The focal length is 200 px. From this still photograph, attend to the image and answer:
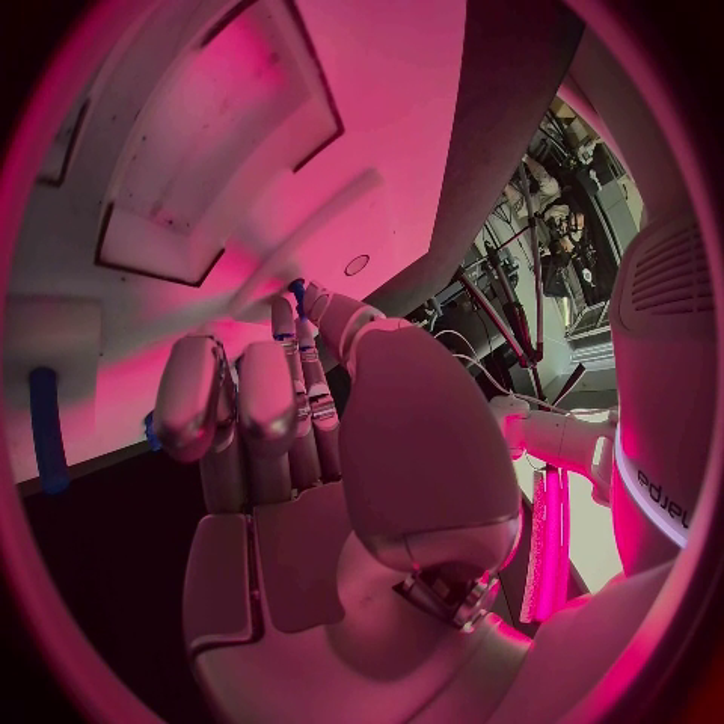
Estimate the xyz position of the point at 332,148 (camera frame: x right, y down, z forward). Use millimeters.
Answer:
(-9, -68, 64)

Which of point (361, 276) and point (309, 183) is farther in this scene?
point (361, 276)

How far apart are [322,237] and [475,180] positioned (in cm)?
15.5

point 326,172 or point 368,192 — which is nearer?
point 326,172

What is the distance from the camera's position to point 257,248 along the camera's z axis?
3.42 inches

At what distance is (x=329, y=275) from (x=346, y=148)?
0.081 m

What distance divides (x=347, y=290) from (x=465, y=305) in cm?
155.0

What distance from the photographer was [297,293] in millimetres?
124

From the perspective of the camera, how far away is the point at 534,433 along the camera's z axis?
336 millimetres

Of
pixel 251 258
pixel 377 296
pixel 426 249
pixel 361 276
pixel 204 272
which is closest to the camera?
pixel 204 272

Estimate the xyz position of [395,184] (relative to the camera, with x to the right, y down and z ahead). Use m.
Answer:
(0.024, -0.084, 0.102)

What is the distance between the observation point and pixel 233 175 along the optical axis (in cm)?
4.4

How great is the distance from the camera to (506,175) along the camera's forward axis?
0.495ft

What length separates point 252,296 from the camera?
113 mm

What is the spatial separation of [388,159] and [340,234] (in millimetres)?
45

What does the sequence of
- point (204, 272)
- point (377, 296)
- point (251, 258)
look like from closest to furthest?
point (204, 272) < point (251, 258) < point (377, 296)

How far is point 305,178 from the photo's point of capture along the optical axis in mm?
70

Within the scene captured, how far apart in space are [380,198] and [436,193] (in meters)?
0.061

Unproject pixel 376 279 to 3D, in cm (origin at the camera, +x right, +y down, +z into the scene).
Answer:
(2.2, -7.1, 21.3)

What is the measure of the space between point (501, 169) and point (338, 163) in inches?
7.44

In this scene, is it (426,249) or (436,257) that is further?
(436,257)

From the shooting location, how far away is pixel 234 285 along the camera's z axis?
9.9 cm

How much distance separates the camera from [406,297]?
40.0 cm
